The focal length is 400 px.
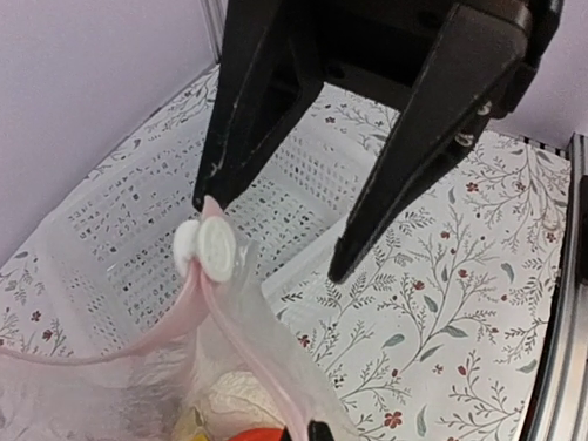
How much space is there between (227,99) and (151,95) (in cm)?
69.1

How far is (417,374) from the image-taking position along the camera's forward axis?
1.201 ft

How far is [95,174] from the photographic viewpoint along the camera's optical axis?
62.1cm

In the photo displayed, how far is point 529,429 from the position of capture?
311 mm

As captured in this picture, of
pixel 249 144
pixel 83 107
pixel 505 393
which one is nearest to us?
pixel 249 144

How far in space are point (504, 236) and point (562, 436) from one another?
0.255 metres

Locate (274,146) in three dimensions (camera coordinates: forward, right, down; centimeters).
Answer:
(14.1, -0.7, -2.6)

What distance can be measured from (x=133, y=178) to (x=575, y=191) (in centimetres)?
61.7

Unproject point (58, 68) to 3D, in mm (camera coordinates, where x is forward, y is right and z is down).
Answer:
(520, -367, -238)

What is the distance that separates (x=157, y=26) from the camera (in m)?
0.662

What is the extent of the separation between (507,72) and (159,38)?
2.410ft

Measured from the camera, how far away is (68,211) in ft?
1.412

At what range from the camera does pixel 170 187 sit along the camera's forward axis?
51.7cm

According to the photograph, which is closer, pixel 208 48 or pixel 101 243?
pixel 101 243

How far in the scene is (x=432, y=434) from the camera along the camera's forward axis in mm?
325

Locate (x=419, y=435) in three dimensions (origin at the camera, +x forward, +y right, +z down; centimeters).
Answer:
(32.7, 11.8, 20.2)

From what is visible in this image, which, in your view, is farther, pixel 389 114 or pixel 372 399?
pixel 389 114

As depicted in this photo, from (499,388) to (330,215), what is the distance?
0.930 feet

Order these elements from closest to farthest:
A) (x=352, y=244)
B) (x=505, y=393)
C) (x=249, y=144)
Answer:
(x=352, y=244) < (x=249, y=144) < (x=505, y=393)

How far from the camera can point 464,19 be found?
85 millimetres

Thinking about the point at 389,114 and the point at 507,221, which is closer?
the point at 507,221

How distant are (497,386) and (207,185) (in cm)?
37.1

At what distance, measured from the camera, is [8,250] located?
20.92 inches
